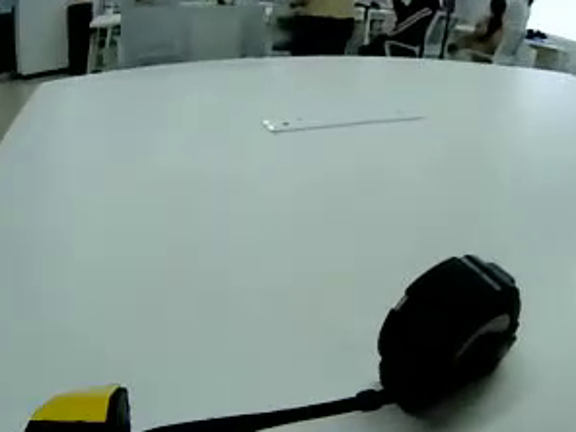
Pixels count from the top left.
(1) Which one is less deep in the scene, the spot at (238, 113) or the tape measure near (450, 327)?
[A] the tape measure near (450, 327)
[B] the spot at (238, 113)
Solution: A
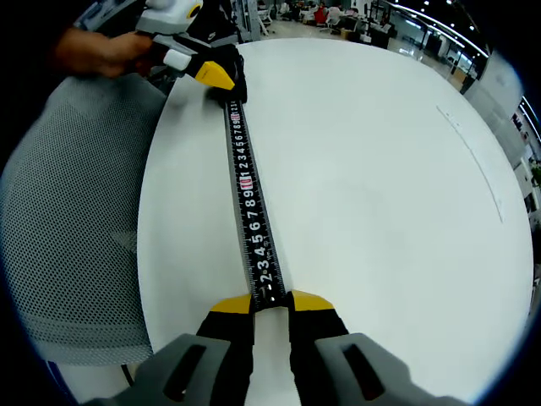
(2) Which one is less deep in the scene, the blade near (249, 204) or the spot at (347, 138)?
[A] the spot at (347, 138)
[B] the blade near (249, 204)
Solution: B
